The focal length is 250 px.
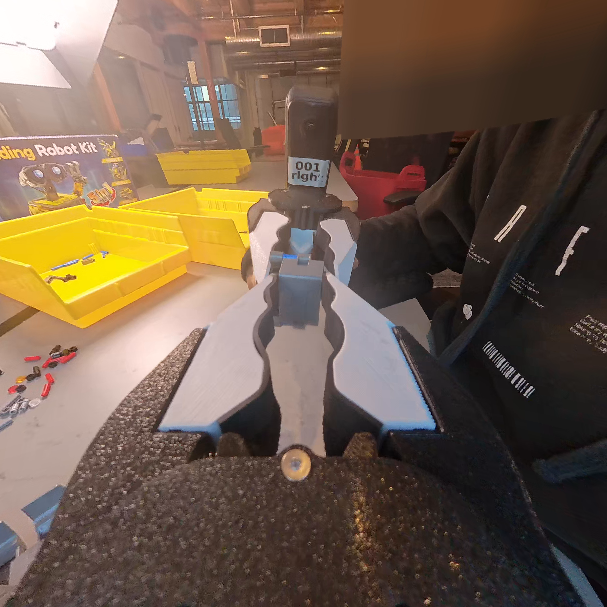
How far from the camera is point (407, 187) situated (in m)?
1.049

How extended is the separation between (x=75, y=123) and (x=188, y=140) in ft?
15.516

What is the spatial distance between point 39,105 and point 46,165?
0.119 metres

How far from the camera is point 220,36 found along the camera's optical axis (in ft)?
14.941

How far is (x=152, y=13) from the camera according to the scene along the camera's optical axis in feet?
12.712

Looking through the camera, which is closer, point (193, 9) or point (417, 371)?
point (417, 371)

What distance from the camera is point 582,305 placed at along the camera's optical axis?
0.499 ft

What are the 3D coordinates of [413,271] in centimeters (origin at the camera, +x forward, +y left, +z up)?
(41.4, -17.9, 5.2)

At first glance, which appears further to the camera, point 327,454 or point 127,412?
point 327,454

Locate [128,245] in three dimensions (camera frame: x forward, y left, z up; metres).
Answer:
(0.526, 0.362, 0.120)

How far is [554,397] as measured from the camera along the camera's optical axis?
0.156m

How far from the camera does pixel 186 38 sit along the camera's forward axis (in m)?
4.275

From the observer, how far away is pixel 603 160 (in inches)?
6.02

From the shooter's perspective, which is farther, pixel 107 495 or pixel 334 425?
pixel 334 425

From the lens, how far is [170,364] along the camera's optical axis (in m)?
0.080

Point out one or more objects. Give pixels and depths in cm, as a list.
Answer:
- glaring panel [29, 42]: 48.7 cm
- grey block assembly [298, 300]: 14.5 cm
- table [108, 371]: 28.8 cm

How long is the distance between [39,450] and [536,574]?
0.325 meters

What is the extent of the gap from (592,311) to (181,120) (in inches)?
229.15
